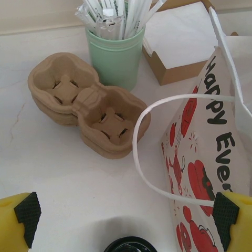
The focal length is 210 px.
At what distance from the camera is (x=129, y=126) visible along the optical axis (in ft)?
1.23

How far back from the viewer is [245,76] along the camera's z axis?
0.728ft

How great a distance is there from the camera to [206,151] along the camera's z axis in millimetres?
191

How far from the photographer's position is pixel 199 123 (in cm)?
20.5

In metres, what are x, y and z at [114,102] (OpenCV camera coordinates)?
(-0.020, -0.042, 0.372)

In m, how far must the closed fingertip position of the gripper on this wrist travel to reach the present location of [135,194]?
0.30

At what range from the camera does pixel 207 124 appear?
0.626 ft

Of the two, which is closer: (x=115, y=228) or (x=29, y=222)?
(x=29, y=222)

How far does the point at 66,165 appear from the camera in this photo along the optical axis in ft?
1.28

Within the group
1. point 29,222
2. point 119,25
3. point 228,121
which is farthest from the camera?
point 119,25

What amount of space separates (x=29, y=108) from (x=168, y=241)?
0.38m

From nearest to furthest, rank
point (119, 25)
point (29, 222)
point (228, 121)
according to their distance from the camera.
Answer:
point (29, 222) < point (228, 121) < point (119, 25)

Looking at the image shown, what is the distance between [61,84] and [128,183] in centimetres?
22.2

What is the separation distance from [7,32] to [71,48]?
0.615 ft

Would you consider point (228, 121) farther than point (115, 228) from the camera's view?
No

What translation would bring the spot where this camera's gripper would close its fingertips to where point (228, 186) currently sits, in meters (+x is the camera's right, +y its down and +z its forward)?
(0.075, 0.010, 0.059)

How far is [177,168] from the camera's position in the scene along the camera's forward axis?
11.27 inches

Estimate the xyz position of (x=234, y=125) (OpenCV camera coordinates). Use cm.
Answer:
(8.4, -0.1, 16.0)

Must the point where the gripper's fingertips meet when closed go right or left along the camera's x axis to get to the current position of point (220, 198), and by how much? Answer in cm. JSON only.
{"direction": "right", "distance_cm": 4.1}

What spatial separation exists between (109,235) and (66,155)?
16.4 cm

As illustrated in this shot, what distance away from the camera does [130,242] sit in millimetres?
295

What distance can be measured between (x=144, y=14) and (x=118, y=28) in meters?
0.05

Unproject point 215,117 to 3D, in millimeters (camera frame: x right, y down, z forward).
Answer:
(79, -8, 181)

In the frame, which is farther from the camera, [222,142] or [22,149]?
[22,149]

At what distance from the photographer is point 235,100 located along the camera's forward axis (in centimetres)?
15.5

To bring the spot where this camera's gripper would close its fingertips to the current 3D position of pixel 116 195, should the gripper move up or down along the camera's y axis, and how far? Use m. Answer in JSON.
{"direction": "down", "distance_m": 0.091}

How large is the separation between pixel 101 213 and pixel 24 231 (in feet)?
0.98
